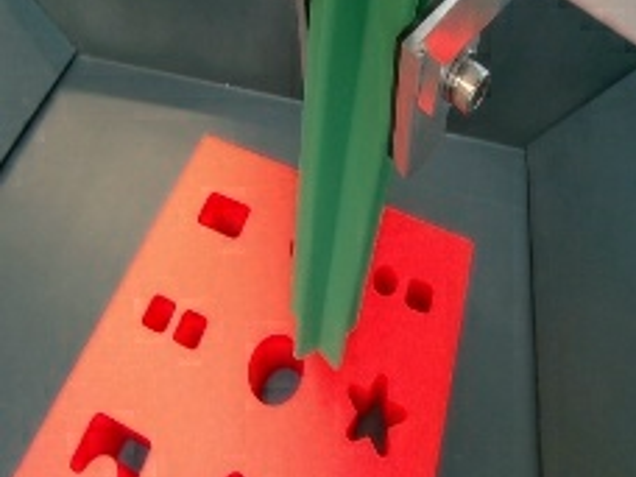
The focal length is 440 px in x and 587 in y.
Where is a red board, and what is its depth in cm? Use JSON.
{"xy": [191, 414], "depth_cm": 26.7}
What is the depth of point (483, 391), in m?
0.328
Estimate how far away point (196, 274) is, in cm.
31.0
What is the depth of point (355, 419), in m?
0.278
